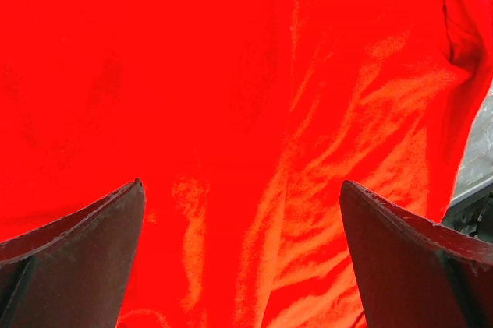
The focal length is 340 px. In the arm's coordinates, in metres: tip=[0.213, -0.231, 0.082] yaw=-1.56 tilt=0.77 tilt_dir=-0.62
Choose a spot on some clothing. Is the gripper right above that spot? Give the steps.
Clothing: at (251, 81)
Going straight down, the gripper lands at: (188, 152)
Gap right in the picture ≈ 0.044 m
Gap up in the picture ≈ 0.041 m
Picture right, in the arm's axes = (cos(yaw), sin(yaw)) = (cos(-1.56), sin(-1.56)) = (0.011, -1.000)
Picture up, in the arm's axes = (-sin(yaw), cos(yaw)) = (1.000, 0.011)
Move = gap right · picture right + gap up · picture up = 0.044 · (0.011, -1.000) + 0.041 · (1.000, 0.011) = (0.041, -0.044) m
New position = tip + move = (0.213, -0.231) + (0.041, -0.044) = (0.254, -0.275) m
Length of the move = √(0.041² + (-0.044)²) = 0.060 m
Lined up (within 0.02 m)? 0.060 ≥ 0.02, so no
